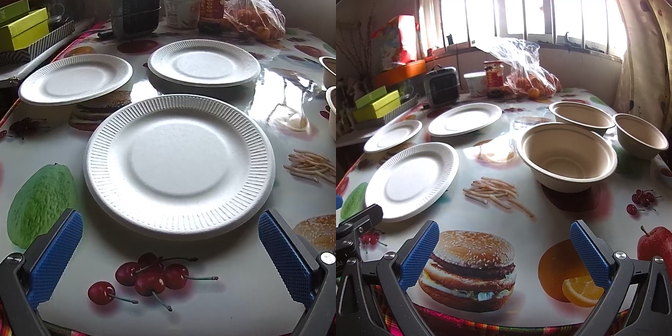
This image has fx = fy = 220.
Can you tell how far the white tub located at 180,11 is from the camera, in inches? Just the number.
17.7
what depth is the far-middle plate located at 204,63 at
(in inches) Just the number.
12.9
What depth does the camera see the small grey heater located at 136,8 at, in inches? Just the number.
14.8
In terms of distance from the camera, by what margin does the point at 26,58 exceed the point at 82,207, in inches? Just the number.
8.7
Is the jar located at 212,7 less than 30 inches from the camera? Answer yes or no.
yes
